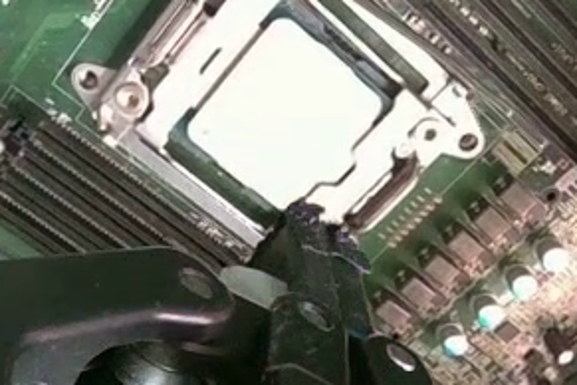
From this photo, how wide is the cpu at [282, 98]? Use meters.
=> 0.042 m
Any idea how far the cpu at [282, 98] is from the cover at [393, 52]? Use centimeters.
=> 3.3 cm
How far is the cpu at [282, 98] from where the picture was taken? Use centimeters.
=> 21.2 cm
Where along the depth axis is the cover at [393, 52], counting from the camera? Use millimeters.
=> 213 mm
